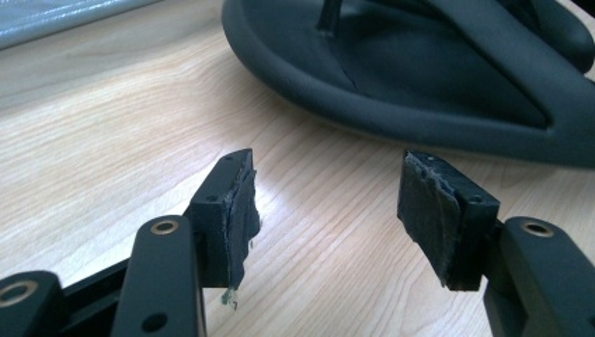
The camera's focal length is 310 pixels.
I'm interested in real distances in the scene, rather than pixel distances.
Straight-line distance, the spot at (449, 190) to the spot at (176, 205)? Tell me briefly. About 0.120m, straight-line.
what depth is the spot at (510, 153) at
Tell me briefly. Estimated at 0.165m.
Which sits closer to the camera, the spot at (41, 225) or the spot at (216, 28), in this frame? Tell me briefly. Looks like the spot at (41, 225).
